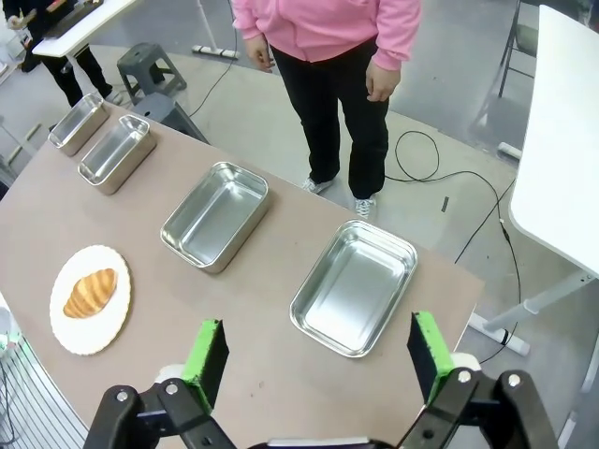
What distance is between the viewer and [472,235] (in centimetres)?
138.8

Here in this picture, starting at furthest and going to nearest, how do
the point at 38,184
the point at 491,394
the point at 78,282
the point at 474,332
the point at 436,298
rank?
the point at 474,332
the point at 38,184
the point at 78,282
the point at 436,298
the point at 491,394

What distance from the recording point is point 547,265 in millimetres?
1247

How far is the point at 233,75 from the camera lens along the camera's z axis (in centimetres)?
217.1

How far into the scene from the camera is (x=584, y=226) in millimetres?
490

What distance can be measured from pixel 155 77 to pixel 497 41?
2.545 m

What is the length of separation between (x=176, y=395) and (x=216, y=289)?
453mm

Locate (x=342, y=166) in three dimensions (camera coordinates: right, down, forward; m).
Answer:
(0.210, -0.322, 1.666)

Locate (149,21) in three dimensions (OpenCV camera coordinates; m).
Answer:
(-1.625, -2.258, 2.903)

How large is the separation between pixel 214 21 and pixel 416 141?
2173 mm

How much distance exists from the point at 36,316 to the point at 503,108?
231.0 cm

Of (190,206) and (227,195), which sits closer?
(190,206)

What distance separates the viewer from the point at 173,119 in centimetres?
145.8

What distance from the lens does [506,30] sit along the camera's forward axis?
202.9 centimetres

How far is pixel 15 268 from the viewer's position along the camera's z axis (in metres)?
0.633

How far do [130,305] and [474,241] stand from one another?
4.476 feet

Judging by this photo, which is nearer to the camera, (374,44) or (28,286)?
(28,286)

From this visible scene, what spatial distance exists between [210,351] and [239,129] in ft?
6.315

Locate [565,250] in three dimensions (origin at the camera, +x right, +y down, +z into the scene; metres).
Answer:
(0.479, 0.034, 0.477)

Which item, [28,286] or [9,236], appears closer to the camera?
[28,286]

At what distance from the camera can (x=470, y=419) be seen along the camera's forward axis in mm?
95

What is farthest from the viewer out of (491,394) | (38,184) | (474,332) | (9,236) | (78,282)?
(474,332)

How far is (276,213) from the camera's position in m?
0.587
